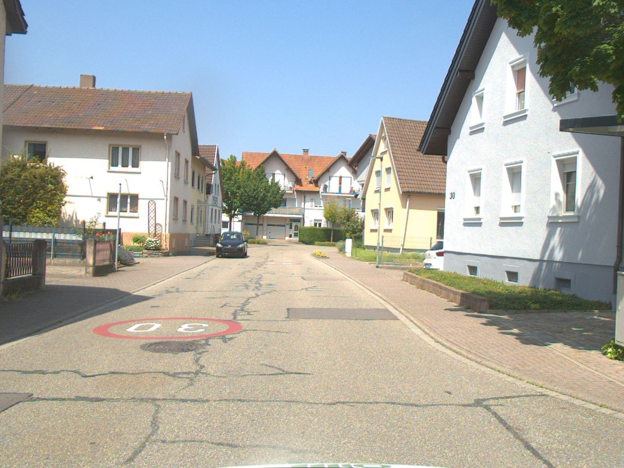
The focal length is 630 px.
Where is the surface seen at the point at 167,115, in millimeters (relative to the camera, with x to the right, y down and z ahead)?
(-8082, -6327, 35058)

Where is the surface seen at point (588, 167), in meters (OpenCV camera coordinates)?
(6.26, -1.43, 14.31)

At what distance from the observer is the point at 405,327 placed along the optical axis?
10.5m

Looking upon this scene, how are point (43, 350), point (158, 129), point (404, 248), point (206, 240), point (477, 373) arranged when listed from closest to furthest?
1. point (477, 373)
2. point (43, 350)
3. point (158, 129)
4. point (404, 248)
5. point (206, 240)

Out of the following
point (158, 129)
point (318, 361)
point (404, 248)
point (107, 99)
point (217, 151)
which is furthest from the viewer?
point (217, 151)

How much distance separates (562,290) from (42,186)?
25213mm

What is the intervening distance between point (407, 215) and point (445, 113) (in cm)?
2111

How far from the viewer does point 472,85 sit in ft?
65.1

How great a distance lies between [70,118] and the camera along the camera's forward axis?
3405 centimetres

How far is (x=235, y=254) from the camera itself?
3643 centimetres

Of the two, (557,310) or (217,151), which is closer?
(557,310)

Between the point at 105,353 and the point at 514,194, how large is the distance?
1294 cm

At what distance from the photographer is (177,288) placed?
17070 mm

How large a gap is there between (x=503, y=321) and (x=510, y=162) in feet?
24.2

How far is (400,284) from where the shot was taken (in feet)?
62.6

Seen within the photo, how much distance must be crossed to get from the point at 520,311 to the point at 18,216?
85.2ft

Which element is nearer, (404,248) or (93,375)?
(93,375)

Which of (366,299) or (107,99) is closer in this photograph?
(366,299)

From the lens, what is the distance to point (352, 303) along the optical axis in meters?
13.9

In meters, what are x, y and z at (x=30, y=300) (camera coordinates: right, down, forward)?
(-5.81, 1.30, 12.96)

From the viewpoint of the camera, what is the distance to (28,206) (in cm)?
3075

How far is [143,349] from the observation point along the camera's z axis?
8.22 m

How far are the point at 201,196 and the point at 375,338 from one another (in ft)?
147
